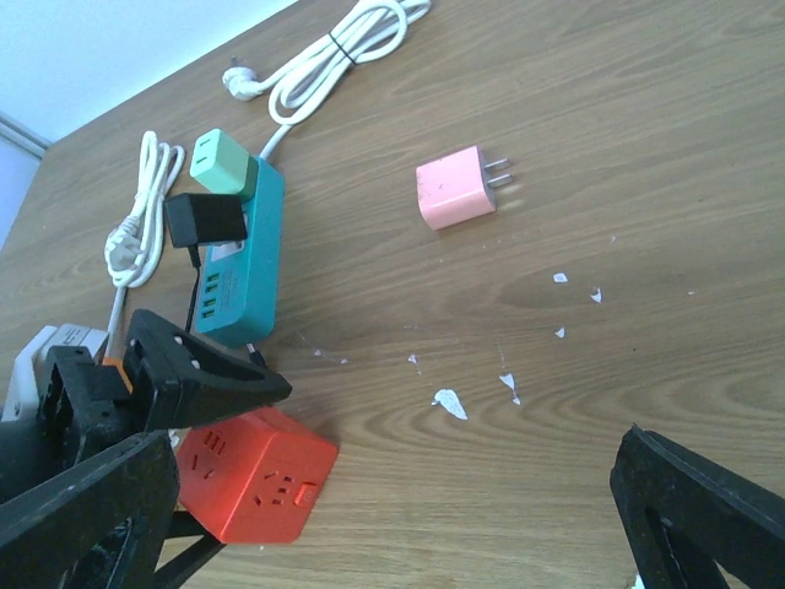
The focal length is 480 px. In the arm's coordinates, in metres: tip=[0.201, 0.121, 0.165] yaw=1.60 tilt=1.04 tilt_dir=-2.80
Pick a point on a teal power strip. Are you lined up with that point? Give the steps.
Teal power strip: at (238, 288)
Spot straight below the gripper: (561, 514)
Gap right in the picture ≈ -0.193 m
Gap up in the picture ≈ 0.155 m
Picture right, in the arm's axes = (cos(yaw), sin(yaw)) = (cos(1.60), sin(1.60)) = (-0.029, 1.000)
Picture up, in the arm's axes = (-sin(yaw), cos(yaw)) = (-1.000, -0.029)
Move = gap right × picture right + gap up × picture up = -0.193 × (-0.029, 1.000) + 0.155 × (-1.000, -0.029) = (-0.149, -0.197) m
Target = tip + move = (0.201, 0.121) + (-0.149, -0.197) = (0.052, -0.076) m
Distance to move = √((-0.149)² + (-0.197)²) = 0.247 m
Lined up (within 0.02 m)? 0.247 ≥ 0.02, so no
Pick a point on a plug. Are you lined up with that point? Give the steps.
Plug: at (456, 187)
Spot straight below the gripper: (561, 514)
Gap right in the picture ≈ -0.025 m
Gap up in the picture ≈ 0.180 m
Picture right, in the arm's axes = (cos(yaw), sin(yaw)) = (cos(1.60), sin(1.60)) = (-0.029, 1.000)
Picture up, in the arm's axes = (-sin(yaw), cos(yaw)) = (-1.000, -0.029)
Move = gap right × picture right + gap up × picture up = -0.025 × (-0.029, 1.000) + 0.180 × (-1.000, -0.029) = (-0.179, -0.030) m
Target = tip + move = (0.201, 0.121) + (-0.179, -0.030) = (0.022, 0.091) m
Distance to move = √((-0.179)² + (-0.030)²) = 0.181 m
Lined up (within 0.02 m)? 0.181 ≥ 0.02, so no
